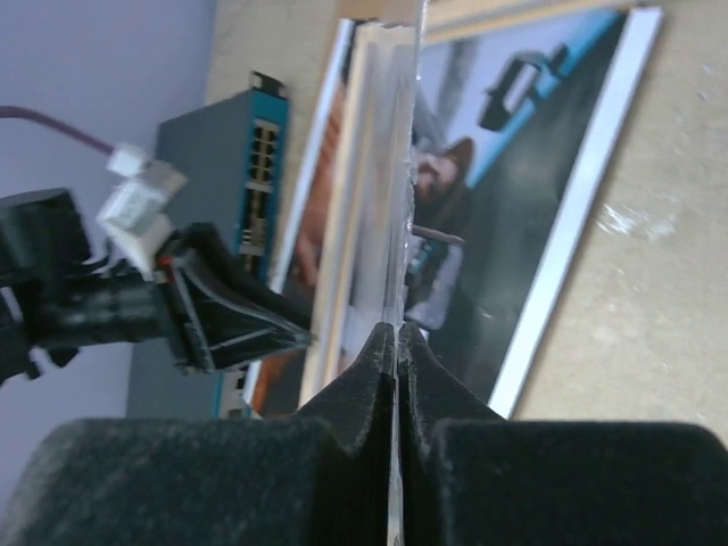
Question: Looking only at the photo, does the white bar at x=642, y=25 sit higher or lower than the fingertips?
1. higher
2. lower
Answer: 1. higher

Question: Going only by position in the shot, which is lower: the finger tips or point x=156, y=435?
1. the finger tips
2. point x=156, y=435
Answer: 2. point x=156, y=435

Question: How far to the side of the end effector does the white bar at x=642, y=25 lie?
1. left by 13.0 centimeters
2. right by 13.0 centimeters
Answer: 2. right by 13.0 centimeters

